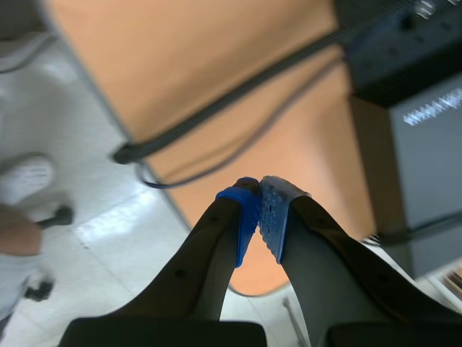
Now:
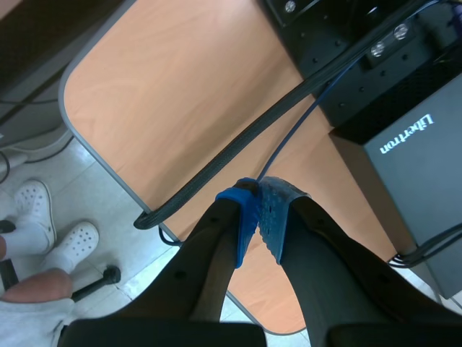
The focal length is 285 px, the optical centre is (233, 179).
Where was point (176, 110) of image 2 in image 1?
[188, 26]
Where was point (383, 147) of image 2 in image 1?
[411, 117]
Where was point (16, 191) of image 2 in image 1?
out of view
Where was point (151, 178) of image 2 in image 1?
[143, 103]
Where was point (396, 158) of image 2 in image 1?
[418, 133]
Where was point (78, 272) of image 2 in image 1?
[25, 208]
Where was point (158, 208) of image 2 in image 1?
[146, 141]
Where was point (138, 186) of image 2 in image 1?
[125, 110]
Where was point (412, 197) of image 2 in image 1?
[418, 176]
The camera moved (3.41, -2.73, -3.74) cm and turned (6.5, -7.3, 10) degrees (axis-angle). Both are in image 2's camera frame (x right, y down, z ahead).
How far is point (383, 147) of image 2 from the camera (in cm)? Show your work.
Match in image 1: (411, 117)
Lens distortion: small
Corrected for the turn = (411, 117) rotated by (-6.5, 7.3, -10) degrees = (448, 111)
Parallax in x = 448 - 383 = 65 px
Pixels from centre = 448 - 233 = 215 px
Depth = (focal length · move right - pixels from centre · move ahead) / parallax = (285 · 3.41 - 215 · (-3.74)) / 65 = (971.85 - (-804.1)) / 65 = 1775.95 / 65 = 27.3 cm
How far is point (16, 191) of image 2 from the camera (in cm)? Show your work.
Match in image 1: out of view, so can't triangulate
Estimated depth ≈ 93.0 cm
